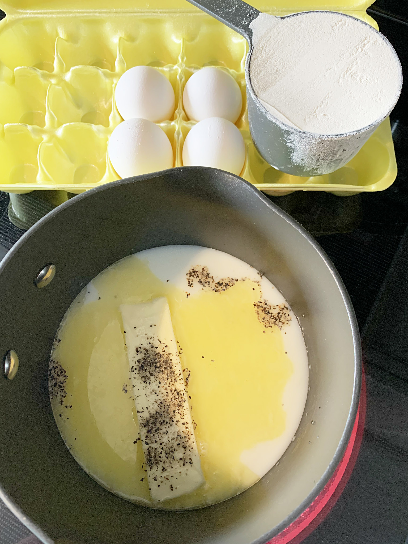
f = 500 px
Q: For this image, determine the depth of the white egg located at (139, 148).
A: It's 0.326 metres away.
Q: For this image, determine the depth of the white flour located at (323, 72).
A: It's 0.297 metres away.
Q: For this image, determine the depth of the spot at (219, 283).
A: It's 0.336 metres away.
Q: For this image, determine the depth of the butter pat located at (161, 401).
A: It's 0.312 metres away.
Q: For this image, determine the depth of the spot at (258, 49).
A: It's 0.301 metres away.
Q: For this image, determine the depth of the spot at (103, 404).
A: It's 0.313 metres away.
